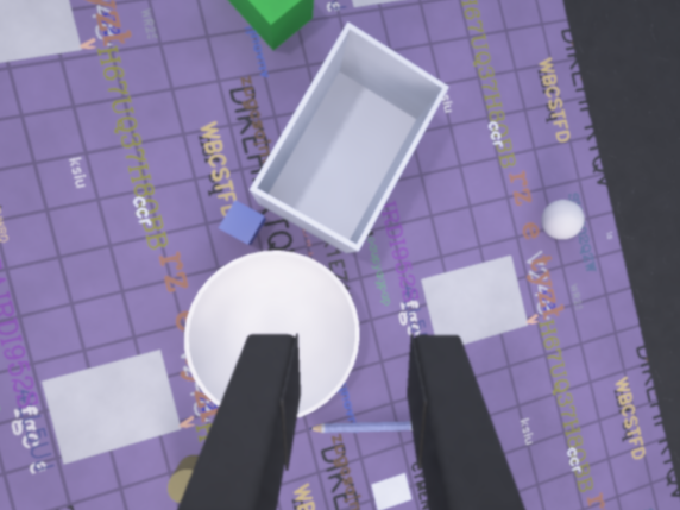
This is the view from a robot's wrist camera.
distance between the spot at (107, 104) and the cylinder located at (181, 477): 33.4 cm.
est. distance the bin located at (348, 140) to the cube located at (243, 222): 13.0 cm.
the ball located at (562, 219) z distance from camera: 41.9 cm.
